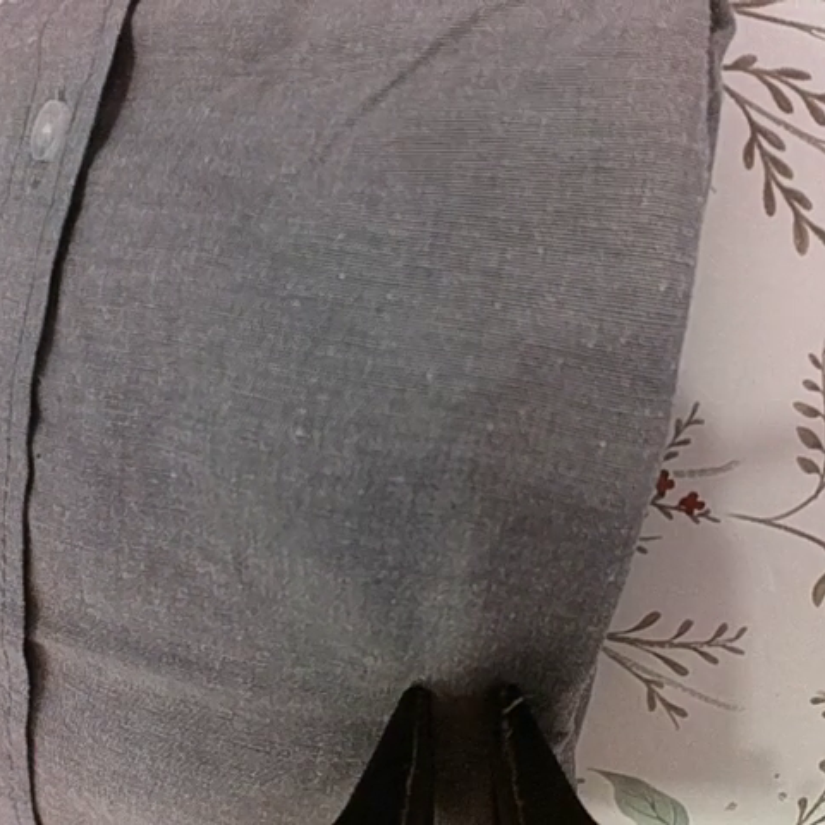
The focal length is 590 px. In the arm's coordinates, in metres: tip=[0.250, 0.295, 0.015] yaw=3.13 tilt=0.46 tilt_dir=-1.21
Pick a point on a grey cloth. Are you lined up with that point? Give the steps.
Grey cloth: at (287, 377)
Spot straight below the gripper: (461, 709)
Gap right in the image ≈ -0.024 m
Gap up in the image ≈ 0.058 m
Image right, in the arm's axes = (cos(yaw), sin(yaw)) = (cos(3.13), sin(3.13)) = (-1.000, 0.012)
Image up, in the arm's axes = (-sin(yaw), cos(yaw)) = (-0.012, -1.000)
Move = gap right × image right + gap up × image up = -0.024 × (-1.000, 0.012) + 0.058 × (-0.012, -1.000) = (0.023, -0.058) m
Goal = tip + move = (0.250, 0.295) + (0.023, -0.058) = (0.273, 0.237) m
Length of the move = √(0.023² + (-0.058)²) = 0.062 m
Lined up (within 0.02 m)? 0.062 ≥ 0.02, so no
